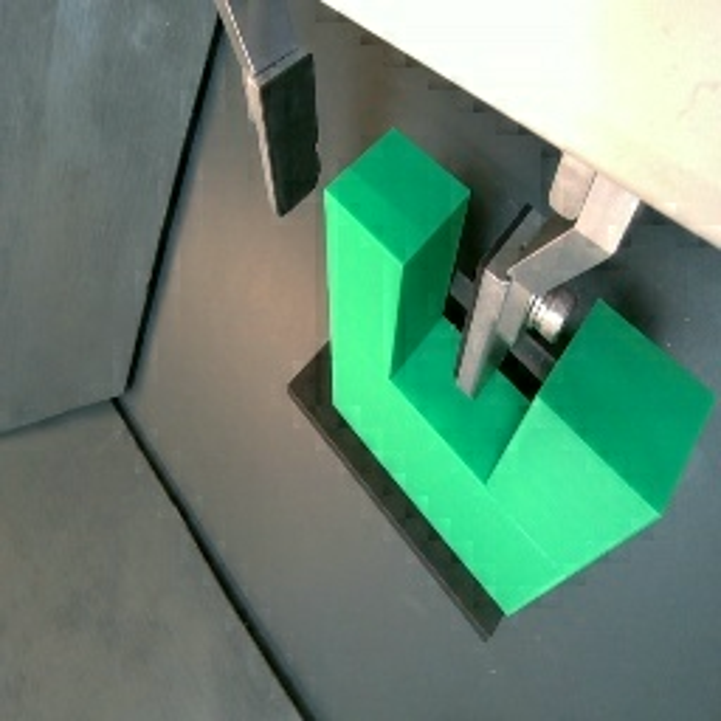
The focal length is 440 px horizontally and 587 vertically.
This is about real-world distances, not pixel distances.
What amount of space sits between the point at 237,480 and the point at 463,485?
18.9 centimetres

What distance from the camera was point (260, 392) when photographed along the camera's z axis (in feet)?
0.908

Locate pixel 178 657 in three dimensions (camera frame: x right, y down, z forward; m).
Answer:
(-0.115, 0.148, 0.289)

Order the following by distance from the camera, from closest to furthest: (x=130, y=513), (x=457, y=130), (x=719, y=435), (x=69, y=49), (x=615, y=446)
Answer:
(x=615, y=446), (x=719, y=435), (x=457, y=130), (x=69, y=49), (x=130, y=513)

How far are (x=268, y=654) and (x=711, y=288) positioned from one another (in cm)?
28.8

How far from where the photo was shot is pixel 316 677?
0.902 ft

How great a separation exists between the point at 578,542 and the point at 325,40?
0.210 m

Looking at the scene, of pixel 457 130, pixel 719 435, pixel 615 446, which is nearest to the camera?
pixel 615 446

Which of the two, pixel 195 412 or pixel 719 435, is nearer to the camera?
pixel 719 435

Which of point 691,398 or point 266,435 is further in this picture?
point 266,435

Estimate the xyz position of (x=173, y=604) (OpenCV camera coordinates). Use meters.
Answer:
(-0.124, 0.127, 0.302)

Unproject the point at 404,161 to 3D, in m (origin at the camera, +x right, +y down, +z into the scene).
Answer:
(0.015, -0.044, 0.131)

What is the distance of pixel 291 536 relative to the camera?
0.901ft

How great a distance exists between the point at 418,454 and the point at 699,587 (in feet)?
0.371

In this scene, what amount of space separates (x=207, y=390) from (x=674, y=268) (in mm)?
266

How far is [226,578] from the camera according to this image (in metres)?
0.313

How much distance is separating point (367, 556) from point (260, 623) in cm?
10.3

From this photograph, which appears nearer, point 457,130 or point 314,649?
point 457,130

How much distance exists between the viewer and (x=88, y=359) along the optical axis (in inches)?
13.00

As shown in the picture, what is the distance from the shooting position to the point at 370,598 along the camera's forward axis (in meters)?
0.247

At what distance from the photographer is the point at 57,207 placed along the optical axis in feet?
0.940

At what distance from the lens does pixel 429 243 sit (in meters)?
0.121

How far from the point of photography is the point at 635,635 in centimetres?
17.7
